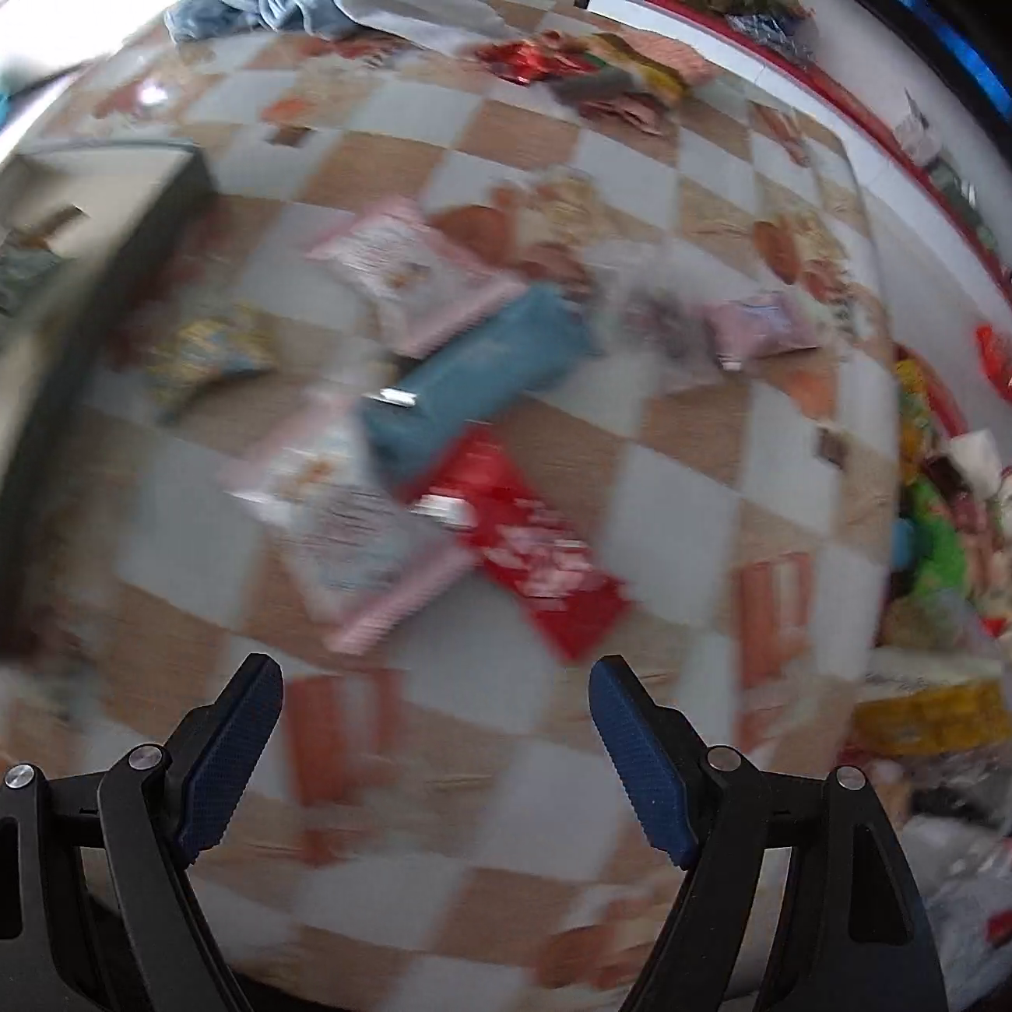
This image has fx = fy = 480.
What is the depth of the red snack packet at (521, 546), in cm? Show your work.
Actual span ≈ 3.5 cm
Opposite edges: (491, 578), (556, 511)
Apparent span = √((556 - 491)² + (578 - 511)²) = 93 px
Depth = focal length × actual span / apparent span = 480 × 3.5 / 93 = 18.1 cm
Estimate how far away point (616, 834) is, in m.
0.18
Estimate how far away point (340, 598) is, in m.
0.17
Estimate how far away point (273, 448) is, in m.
0.18
